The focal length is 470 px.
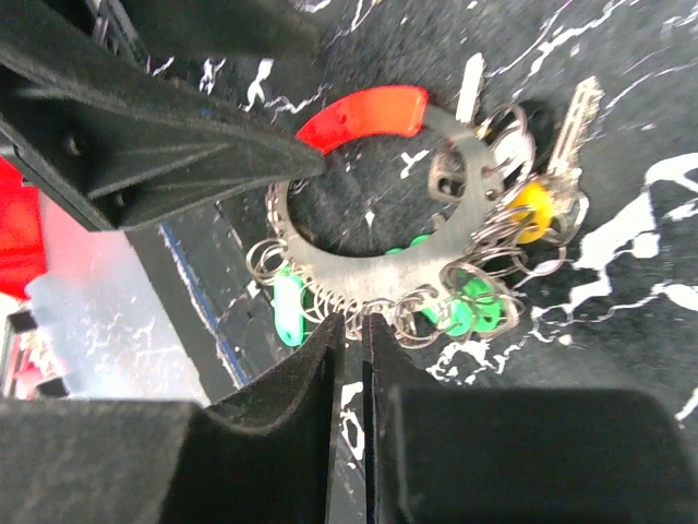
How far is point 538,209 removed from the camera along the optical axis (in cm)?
15.6

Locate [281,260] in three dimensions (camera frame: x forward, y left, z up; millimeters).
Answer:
(265, 37, 1)

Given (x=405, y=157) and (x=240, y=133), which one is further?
(x=405, y=157)

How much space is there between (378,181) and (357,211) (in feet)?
0.064

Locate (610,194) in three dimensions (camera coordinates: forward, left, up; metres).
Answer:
(0.146, -0.084, 0.021)

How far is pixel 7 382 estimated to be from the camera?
810mm

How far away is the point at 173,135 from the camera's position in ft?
0.501

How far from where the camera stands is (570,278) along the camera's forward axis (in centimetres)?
16.0

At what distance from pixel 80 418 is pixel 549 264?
159mm

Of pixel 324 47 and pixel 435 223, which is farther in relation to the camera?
pixel 324 47

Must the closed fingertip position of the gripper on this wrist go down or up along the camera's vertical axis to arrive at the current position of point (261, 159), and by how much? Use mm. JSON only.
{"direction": "up", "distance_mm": 55}

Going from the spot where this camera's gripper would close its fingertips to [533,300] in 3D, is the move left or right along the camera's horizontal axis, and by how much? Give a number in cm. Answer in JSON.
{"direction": "right", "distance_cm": 6.8}

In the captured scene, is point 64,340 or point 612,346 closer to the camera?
point 612,346

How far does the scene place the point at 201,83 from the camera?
0.284 meters

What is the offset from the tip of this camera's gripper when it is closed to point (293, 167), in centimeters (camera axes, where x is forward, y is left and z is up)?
(2.2, 2.0, 5.3)

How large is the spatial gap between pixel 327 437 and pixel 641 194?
4.61 inches

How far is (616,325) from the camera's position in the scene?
0.153 m

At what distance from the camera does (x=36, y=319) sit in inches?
26.85

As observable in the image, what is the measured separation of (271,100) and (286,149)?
0.095m

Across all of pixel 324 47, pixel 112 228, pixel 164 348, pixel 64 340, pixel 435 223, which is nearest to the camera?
pixel 112 228

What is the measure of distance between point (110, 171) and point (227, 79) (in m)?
0.132

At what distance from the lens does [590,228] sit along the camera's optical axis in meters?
0.153

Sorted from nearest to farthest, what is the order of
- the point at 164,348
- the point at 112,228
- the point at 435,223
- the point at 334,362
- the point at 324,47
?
the point at 334,362 < the point at 112,228 < the point at 435,223 < the point at 324,47 < the point at 164,348

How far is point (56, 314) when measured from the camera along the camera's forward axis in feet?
1.998

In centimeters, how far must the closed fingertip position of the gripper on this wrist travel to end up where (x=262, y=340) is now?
16.6

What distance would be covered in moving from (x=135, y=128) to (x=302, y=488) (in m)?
0.122

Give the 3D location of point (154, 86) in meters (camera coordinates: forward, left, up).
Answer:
(0.137, 0.055, 0.050)
